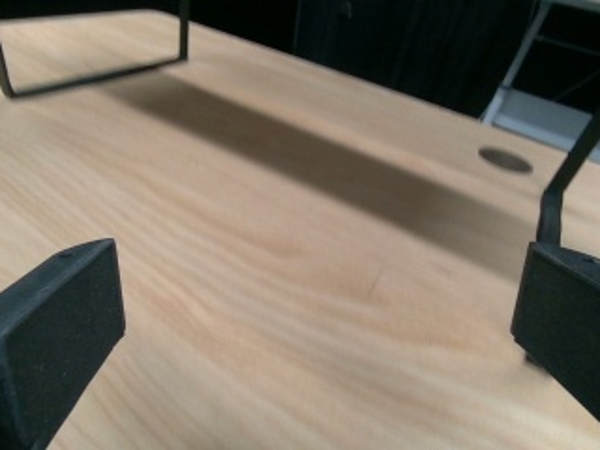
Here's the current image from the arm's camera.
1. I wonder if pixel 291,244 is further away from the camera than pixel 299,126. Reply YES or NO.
NO
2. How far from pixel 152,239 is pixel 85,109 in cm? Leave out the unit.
18.6
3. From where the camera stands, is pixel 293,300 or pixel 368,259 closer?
pixel 293,300
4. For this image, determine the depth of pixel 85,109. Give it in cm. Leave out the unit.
34.1
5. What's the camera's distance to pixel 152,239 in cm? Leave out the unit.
22.7
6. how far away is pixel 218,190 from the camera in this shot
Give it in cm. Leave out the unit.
28.0
